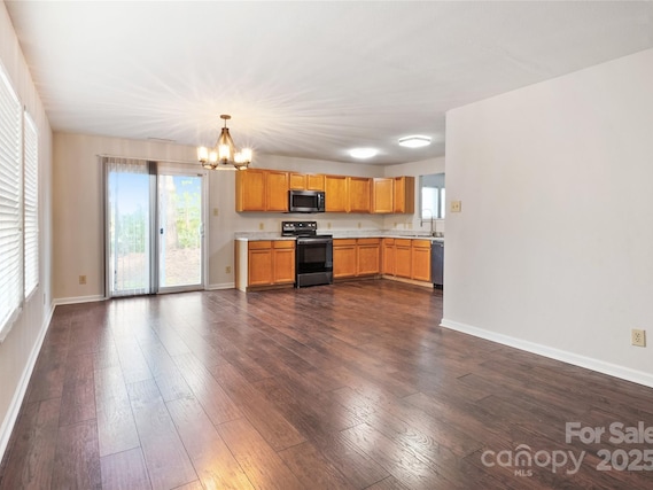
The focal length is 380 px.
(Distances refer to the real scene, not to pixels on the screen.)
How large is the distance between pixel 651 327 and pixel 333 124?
3504 millimetres

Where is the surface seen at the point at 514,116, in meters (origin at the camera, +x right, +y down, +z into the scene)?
(1.66, -1.14, 3.44)

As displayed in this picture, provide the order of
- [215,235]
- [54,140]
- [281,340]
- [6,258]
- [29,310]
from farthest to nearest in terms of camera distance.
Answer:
1. [215,235]
2. [54,140]
3. [281,340]
4. [29,310]
5. [6,258]

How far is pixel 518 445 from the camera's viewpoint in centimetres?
192

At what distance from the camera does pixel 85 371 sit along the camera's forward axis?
277 centimetres

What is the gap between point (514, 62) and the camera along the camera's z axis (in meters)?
2.88

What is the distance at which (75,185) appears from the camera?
506cm

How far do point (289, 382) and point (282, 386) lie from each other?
7cm

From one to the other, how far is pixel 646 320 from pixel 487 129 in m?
2.00

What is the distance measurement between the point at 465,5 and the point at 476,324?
2.77 meters

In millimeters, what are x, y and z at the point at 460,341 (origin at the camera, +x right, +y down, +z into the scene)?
(1246, 898, 3602)

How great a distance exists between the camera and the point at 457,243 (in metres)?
3.99

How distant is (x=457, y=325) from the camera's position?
397 cm

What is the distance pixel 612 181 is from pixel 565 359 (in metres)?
1.41

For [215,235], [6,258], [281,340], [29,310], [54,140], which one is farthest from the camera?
[215,235]

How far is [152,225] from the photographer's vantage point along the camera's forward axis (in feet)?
18.2

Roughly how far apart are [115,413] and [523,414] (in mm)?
2348

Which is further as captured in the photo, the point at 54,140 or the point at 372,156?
the point at 372,156

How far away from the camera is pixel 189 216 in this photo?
5.96 m

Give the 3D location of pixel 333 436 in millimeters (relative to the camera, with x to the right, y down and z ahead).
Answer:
(33, 986, 1973)

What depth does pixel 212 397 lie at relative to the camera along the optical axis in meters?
2.39

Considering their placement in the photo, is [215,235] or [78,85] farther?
[215,235]

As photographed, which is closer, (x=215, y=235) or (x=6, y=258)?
(x=6, y=258)
